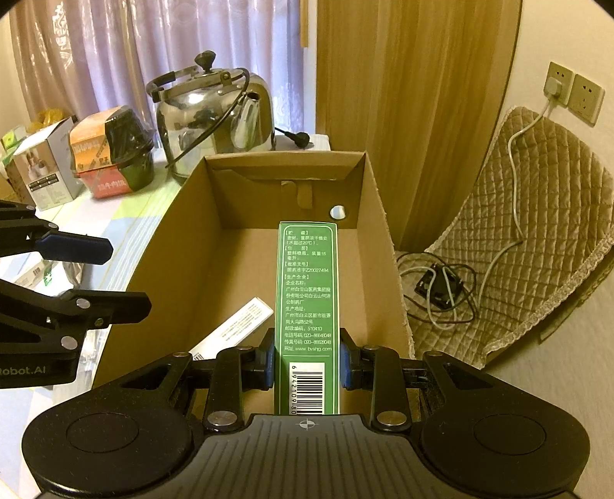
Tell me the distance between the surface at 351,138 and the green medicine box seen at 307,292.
approximately 646 millimetres
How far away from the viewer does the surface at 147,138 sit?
approximately 481 millimetres
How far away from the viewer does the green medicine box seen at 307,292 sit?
approximately 124 millimetres
